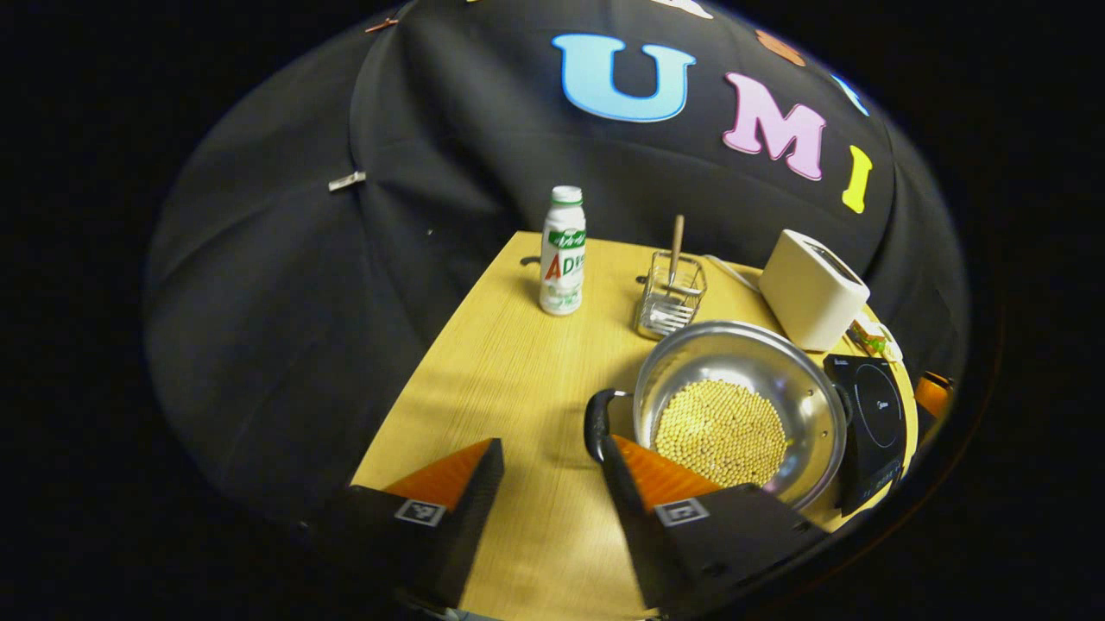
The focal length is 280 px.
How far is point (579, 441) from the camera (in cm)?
25.6
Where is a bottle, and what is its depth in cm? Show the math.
Position in the image: (563, 250)
Endpoints: (541, 249), (585, 252)
Size in pixels = sqrt((585 - 541)**2 + (252 - 249)**2) = 44 px
Physical size ~ 5.4 cm
Depth = focal length * physical size / size in pixels = 280 * 5.4 / 44 = 34.4 cm
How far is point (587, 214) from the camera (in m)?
0.669
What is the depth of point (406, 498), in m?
0.069
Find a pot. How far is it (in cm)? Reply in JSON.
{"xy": [742, 406], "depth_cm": 28.0}
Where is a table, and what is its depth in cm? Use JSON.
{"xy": [509, 362], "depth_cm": 33.4}
